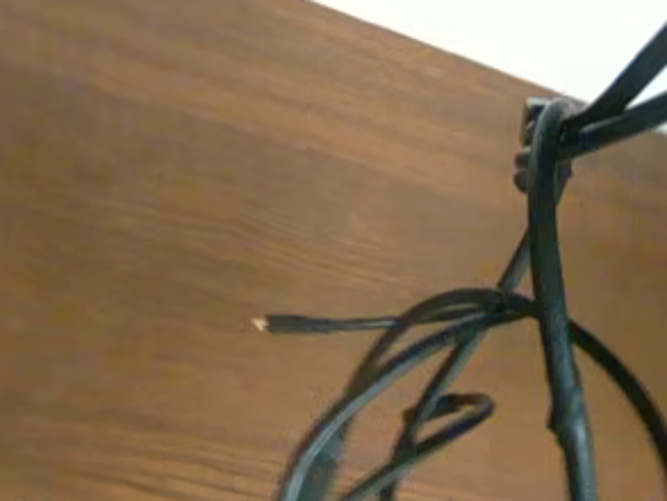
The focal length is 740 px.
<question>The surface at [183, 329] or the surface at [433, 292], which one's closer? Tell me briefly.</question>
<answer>Pretty sure it's the surface at [183, 329].</answer>
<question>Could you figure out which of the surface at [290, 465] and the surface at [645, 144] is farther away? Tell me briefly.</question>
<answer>The more distant is the surface at [645, 144].</answer>
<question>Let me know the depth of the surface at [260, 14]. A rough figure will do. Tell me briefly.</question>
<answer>Estimated at 0.61 m.</answer>
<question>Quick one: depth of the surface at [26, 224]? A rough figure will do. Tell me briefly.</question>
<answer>Looks like 0.46 m.</answer>
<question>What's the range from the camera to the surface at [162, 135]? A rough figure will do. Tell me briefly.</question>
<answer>0.53 m or so.</answer>
